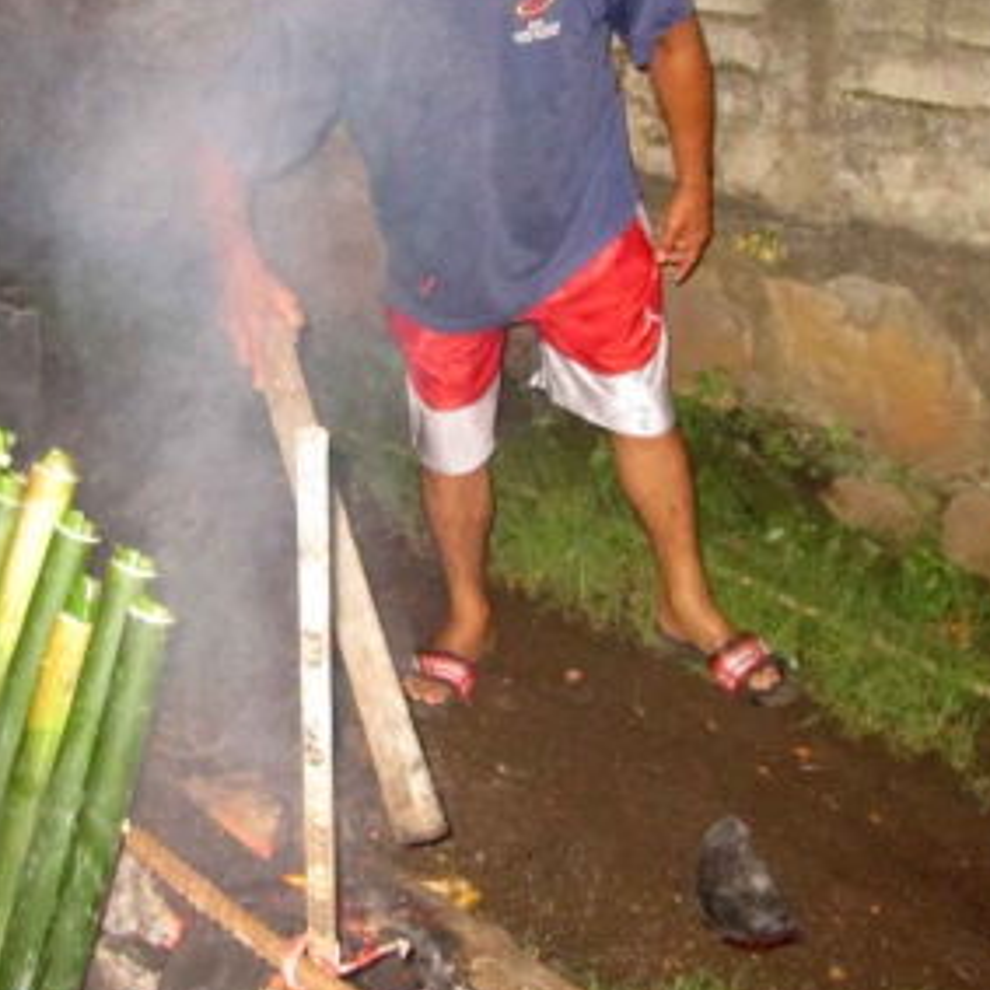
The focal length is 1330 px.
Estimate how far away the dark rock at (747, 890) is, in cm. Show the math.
Endpoints: (717, 819), (782, 946)
Real size ≈ 38.0 cm
Size in pixels = √((782 − 717)² + (946 − 819)²) = 143 px
Depth = focal length × real size ÷ size in pixels = 1330 × 38.0 ÷ 143 = 353.4 cm
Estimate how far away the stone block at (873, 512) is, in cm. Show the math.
Endpoints: (821, 491), (924, 524)
Real size ≈ 39.2 cm
Size in pixels = √((924 − 821)² + (524 − 491)²) = 108 px
Depth = focal length × real size ÷ size in pixels = 1330 × 39.2 ÷ 108 = 482.7 cm
